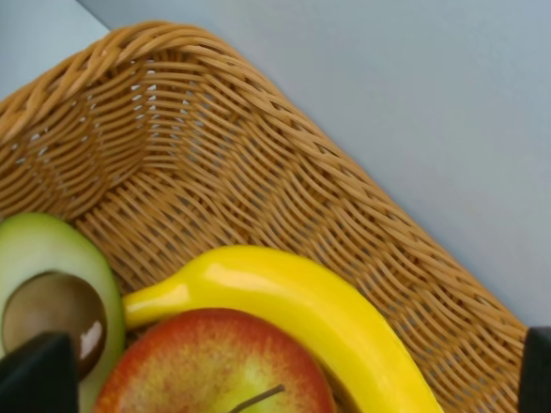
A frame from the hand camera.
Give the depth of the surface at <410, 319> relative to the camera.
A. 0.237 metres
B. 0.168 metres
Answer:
A
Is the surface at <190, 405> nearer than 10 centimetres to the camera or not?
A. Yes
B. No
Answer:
B
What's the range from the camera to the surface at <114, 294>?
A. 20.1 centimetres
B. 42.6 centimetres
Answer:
A
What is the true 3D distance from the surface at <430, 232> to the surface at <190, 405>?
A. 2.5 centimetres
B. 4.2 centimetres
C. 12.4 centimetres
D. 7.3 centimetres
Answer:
C
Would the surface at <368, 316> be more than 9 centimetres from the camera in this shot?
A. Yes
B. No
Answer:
A
